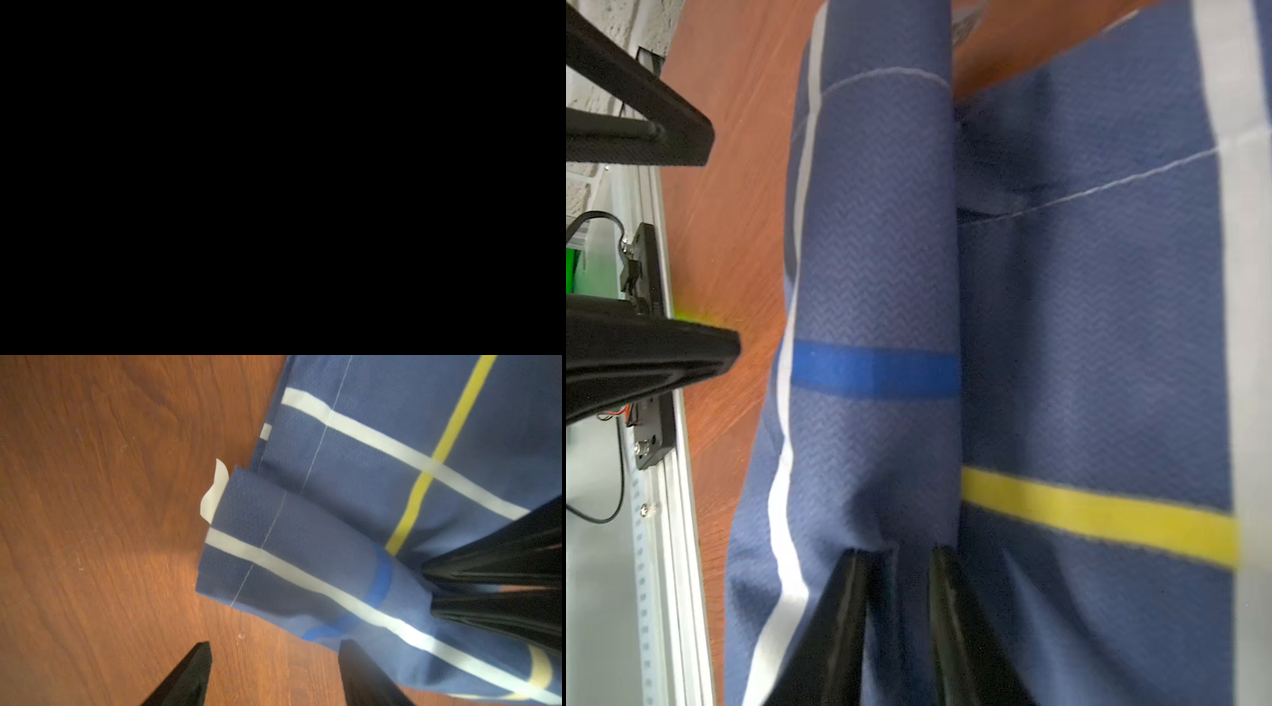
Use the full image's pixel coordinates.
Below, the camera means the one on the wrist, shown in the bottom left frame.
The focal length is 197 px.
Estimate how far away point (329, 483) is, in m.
0.125
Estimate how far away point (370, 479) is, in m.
0.123
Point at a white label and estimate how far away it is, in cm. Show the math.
Location: (215, 491)
Opposite edges: (204, 519), (224, 464)
Span in the image = √((224 − 204)² + (519 − 464)²) = 59 px
True span ≈ 3.8 cm
Depth = focal length × true span / span in the image = 197 × 3.8 / 59 = 12.7 cm
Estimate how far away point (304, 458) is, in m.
0.124
